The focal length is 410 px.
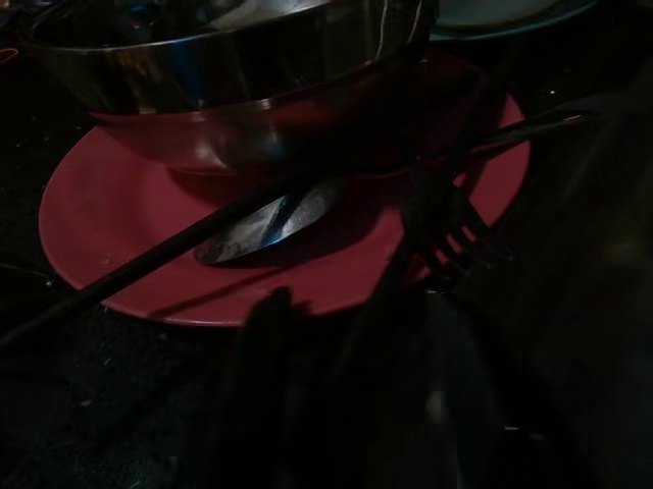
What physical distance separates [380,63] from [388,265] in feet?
0.224

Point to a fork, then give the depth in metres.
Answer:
[454,234], 0.128 metres

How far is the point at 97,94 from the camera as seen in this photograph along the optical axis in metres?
0.136

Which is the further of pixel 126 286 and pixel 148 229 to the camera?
pixel 148 229

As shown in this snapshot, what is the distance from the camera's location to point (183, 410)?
0.121m

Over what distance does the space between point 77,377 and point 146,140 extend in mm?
83

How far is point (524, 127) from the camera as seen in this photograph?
0.558 ft

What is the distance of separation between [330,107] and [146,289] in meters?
0.086

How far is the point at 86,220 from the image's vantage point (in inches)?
6.75

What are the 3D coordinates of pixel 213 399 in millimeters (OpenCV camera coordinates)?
(-22, 31, 78)

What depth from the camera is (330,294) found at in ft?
0.410

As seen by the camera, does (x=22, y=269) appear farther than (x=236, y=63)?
Yes

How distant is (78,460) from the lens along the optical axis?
114mm

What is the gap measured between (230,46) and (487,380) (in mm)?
106

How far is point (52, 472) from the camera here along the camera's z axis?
0.370 ft

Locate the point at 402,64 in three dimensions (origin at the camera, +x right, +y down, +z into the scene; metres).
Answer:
(0.027, -0.063, 0.148)

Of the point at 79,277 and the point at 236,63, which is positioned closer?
the point at 236,63

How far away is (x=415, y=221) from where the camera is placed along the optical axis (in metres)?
0.128
